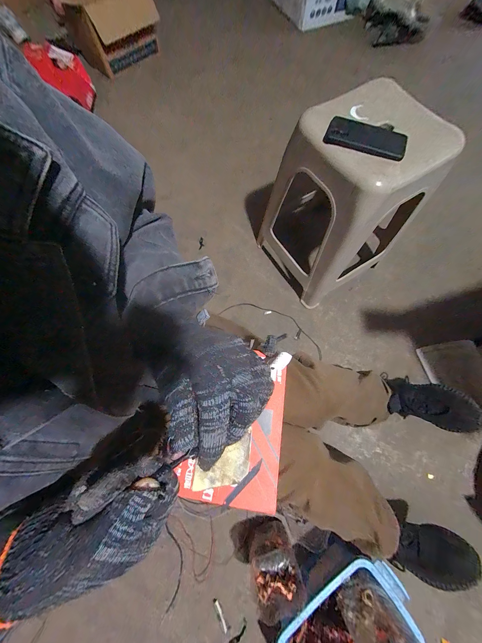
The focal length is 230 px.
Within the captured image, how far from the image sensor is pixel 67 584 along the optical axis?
0.15 meters

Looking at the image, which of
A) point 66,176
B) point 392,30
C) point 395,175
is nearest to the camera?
point 66,176

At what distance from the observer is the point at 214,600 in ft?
1.91

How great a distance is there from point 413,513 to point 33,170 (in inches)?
40.29

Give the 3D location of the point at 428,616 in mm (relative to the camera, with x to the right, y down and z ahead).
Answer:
(468, 735, 572)

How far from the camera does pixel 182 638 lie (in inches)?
22.26

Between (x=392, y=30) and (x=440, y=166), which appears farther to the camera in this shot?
(x=392, y=30)

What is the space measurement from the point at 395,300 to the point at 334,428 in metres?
0.52

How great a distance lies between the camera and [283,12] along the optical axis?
1.08m

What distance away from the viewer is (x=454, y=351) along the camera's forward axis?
2.484 feet

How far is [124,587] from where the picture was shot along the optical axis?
608 mm

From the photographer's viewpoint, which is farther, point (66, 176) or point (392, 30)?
point (392, 30)

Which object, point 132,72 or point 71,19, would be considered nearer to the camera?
point 71,19

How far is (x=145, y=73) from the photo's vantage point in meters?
1.28

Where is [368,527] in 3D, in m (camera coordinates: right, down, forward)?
(0.258, 0.415, 0.464)

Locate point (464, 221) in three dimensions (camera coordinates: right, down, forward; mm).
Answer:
(1005, -451, 1033)

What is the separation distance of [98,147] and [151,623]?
1006 mm

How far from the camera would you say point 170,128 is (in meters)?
1.40

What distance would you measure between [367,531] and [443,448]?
17.55 inches

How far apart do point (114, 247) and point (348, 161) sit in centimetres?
49.7

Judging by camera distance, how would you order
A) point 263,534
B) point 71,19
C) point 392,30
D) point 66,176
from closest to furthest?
point 66,176 < point 263,534 < point 71,19 < point 392,30

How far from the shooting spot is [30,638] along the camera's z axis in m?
0.57

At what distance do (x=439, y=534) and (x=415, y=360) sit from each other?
0.47 meters
